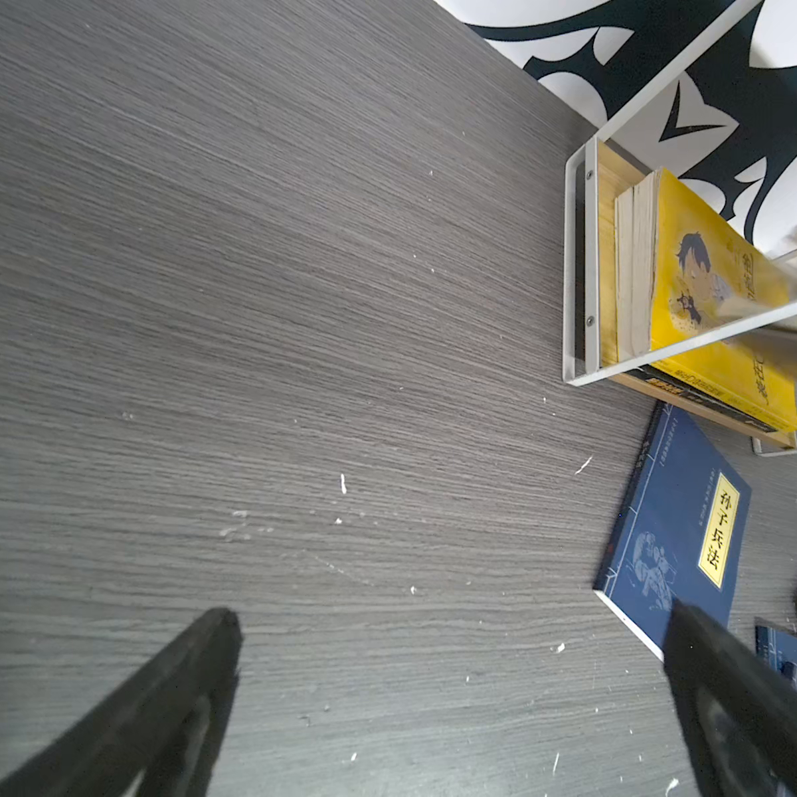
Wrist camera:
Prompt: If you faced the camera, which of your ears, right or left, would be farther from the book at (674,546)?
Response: right

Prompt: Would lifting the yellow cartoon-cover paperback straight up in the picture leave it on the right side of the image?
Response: yes

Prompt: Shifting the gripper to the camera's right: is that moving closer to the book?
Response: yes

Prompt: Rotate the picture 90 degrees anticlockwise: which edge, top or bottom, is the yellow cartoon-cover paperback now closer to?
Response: top

